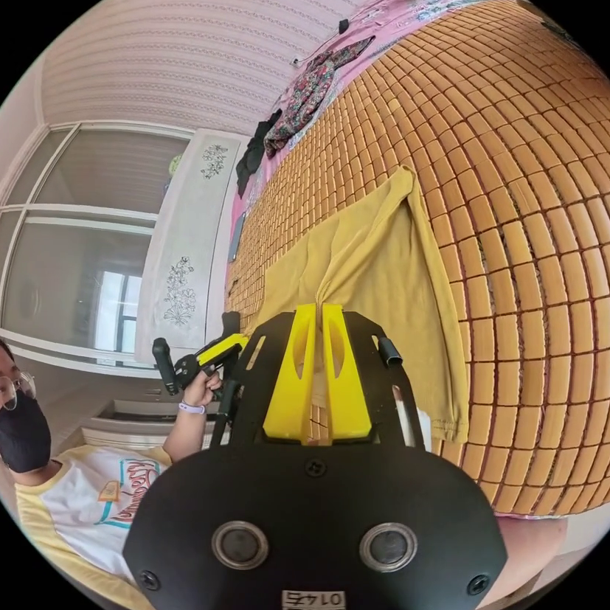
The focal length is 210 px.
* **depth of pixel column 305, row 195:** 17.7 inches
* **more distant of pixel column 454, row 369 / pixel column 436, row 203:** pixel column 436, row 203
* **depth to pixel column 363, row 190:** 11.3 inches
